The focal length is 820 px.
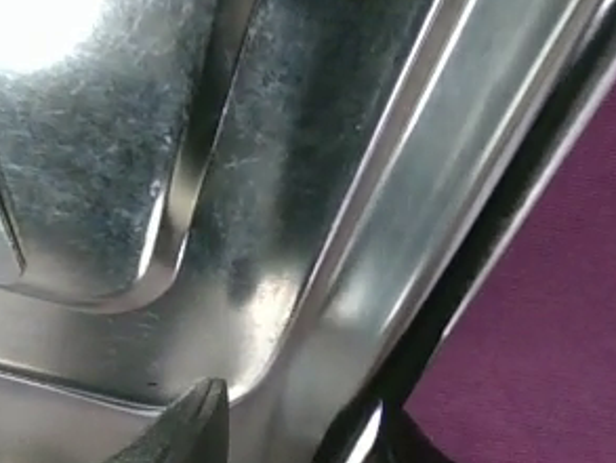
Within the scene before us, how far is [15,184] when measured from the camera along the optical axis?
0.452 feet

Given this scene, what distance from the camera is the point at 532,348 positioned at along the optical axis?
0.503 ft

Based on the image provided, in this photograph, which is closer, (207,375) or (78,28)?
(78,28)

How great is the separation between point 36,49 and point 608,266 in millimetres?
99

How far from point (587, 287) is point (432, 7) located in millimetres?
62

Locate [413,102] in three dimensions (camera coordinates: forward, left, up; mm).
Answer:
(120, -15, 18)

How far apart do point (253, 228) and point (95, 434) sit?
6.2cm

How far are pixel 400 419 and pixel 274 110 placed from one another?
50 millimetres

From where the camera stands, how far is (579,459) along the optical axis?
0.547ft

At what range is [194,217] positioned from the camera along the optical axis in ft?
0.46

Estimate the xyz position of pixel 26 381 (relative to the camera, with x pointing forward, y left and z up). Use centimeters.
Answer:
(16.7, 5.8, -3.1)

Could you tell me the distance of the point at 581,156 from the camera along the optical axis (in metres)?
0.13

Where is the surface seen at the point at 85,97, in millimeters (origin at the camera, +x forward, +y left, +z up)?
(126, 34, 20)

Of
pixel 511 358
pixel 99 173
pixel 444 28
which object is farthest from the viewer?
pixel 511 358

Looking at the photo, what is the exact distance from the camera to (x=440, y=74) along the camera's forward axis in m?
0.12

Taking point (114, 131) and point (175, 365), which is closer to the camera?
point (114, 131)

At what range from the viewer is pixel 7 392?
0.17m

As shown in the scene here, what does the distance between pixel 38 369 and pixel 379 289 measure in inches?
2.96

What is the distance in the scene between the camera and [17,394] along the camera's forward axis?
0.17 meters

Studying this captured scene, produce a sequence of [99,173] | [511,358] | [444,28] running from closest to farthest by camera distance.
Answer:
[444,28]
[99,173]
[511,358]

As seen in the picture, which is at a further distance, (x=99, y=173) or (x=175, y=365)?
(x=175, y=365)

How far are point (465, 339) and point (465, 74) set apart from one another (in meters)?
0.06

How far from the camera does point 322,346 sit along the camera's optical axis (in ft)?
0.48
